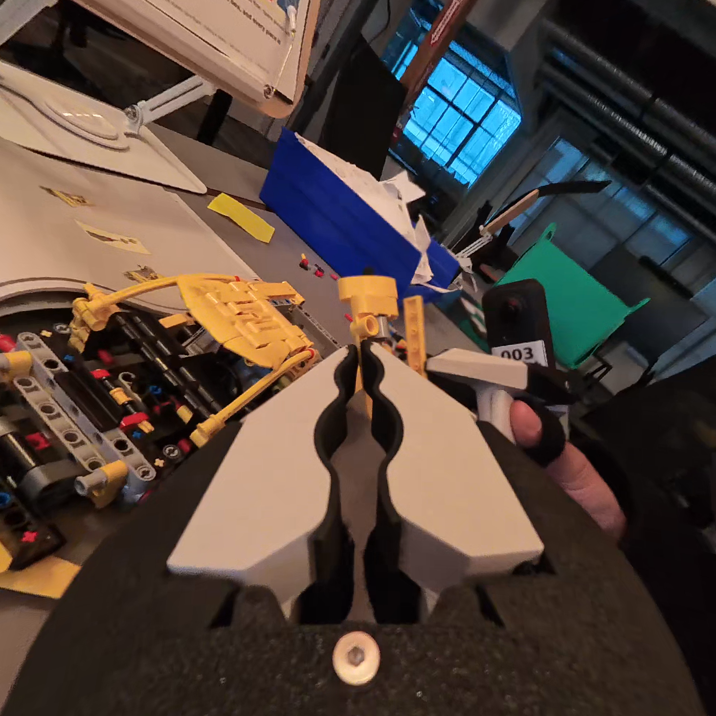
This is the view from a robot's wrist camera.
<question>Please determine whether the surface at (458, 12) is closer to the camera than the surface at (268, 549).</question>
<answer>nope</answer>
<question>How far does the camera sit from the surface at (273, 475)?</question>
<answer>Somewhere near 7.9 centimeters.</answer>
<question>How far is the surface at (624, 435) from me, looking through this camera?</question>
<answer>I'd say 117.9 centimeters.</answer>
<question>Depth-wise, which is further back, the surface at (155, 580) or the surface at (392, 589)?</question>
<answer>The surface at (392, 589) is further away.</answer>
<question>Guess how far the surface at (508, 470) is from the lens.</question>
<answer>The camera is 8.0 centimeters from the surface at (508, 470).</answer>
